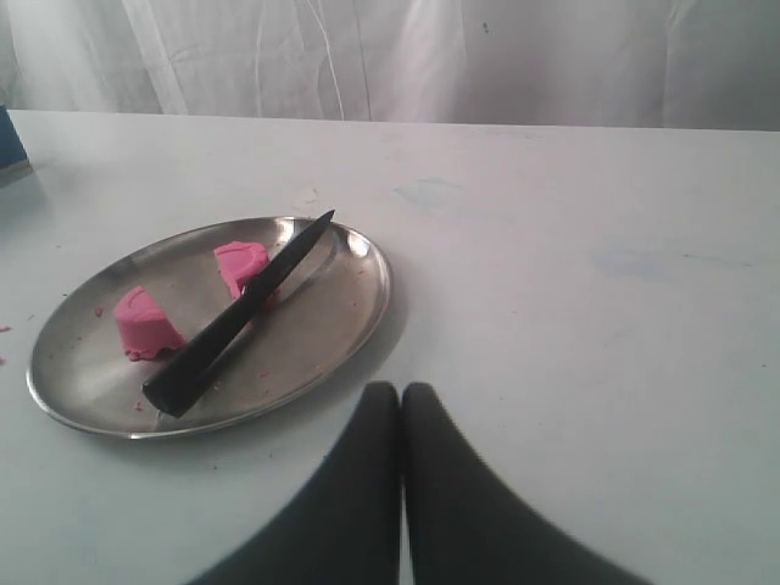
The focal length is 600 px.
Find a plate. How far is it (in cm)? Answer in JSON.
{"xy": [334, 297], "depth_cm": 44.1}
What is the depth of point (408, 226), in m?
0.54
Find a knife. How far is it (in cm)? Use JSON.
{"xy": [172, 390], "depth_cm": 34.7}
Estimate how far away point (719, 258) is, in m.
0.45
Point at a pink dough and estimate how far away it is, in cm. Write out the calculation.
Location: (148, 332)
Opposite edges: (122, 343), (163, 312)
Size in pixels = √((163 − 122)² + (343 − 312)²) = 51 px
Physical size ≈ 3.4 cm
Depth = focal length × physical size / size in pixels = 600 × 3.4 / 51 = 40.0 cm
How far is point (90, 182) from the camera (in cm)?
69.5
